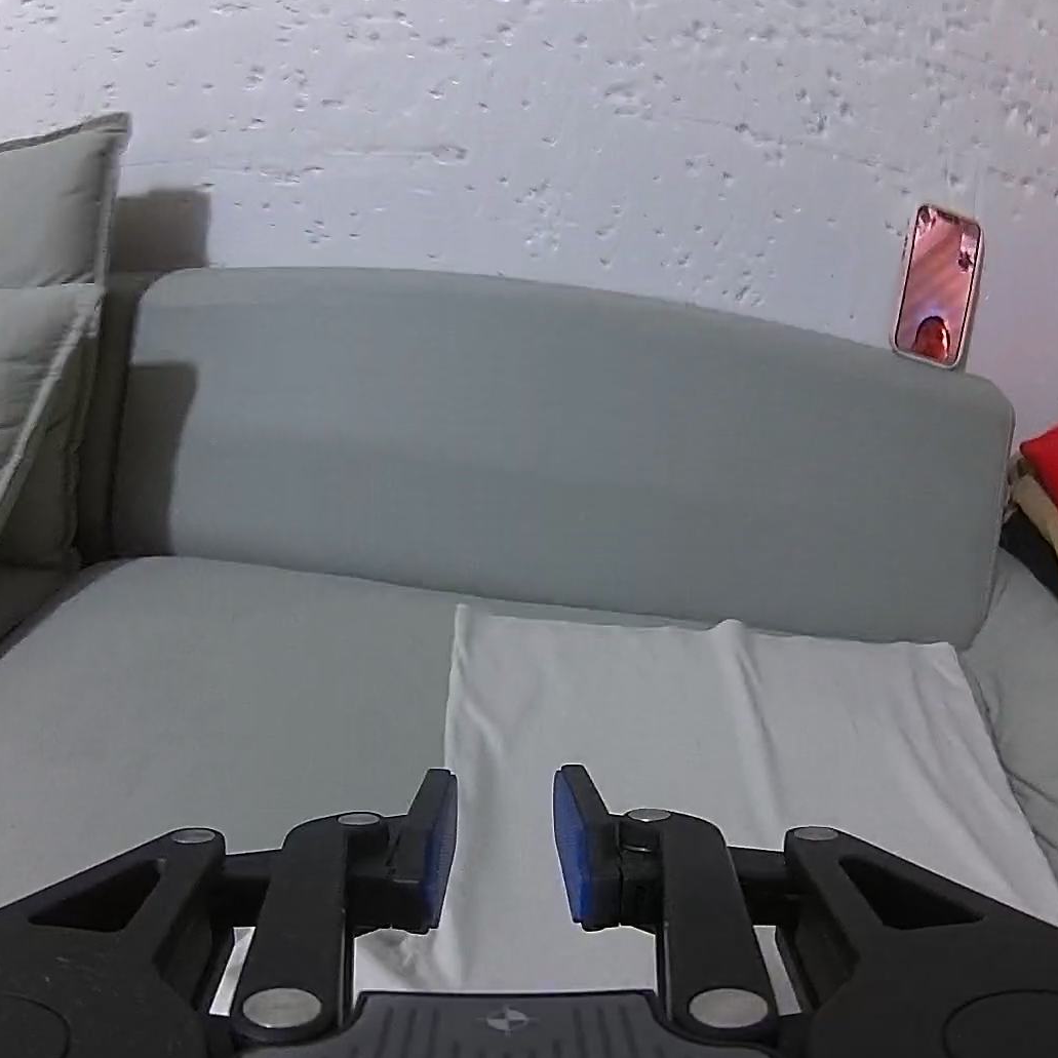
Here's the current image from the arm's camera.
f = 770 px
The grey back cushion seen at [496, 437] is roughly 270 mm across.
The camera is separated from the phone by 595 mm.
Straight-line distance, the grey back cushion seen at [496, 437] to the phone seen at [946, 243]: 483 mm.
